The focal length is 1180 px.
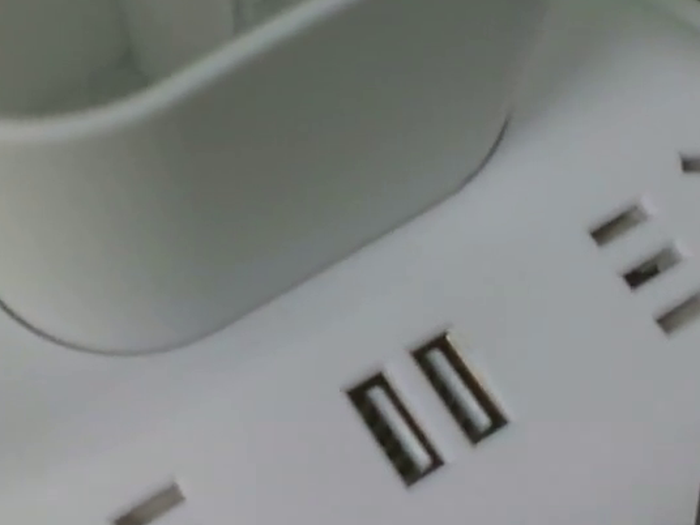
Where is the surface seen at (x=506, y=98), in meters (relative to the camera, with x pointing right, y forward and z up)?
(0.016, 0.123, 0.017)

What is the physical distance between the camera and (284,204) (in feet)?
0.361

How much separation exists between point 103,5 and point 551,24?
5.6 centimetres

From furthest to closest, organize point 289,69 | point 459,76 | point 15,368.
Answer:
1. point 15,368
2. point 459,76
3. point 289,69

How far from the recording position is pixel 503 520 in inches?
5.02

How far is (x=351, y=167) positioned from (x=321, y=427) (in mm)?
33

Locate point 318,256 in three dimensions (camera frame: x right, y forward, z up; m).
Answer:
(-0.004, 0.129, 0.001)

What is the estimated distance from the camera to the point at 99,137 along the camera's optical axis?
83 mm

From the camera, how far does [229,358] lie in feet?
0.434

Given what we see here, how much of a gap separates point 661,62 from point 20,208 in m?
0.087

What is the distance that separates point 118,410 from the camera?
0.427ft

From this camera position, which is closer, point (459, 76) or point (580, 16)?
point (459, 76)

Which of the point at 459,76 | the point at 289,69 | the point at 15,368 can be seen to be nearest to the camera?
the point at 289,69

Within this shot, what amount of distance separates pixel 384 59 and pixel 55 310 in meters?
0.045

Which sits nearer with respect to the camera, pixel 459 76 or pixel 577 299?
pixel 459 76

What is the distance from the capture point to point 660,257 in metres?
0.138

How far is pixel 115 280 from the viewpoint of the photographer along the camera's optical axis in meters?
0.109

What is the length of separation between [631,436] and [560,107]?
0.132 feet

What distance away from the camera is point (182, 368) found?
0.432 feet

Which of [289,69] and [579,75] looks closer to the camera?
[289,69]

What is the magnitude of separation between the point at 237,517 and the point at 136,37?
5.4 centimetres

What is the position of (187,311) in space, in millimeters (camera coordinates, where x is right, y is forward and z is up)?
(-17, 122, -5)

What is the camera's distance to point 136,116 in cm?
8.2
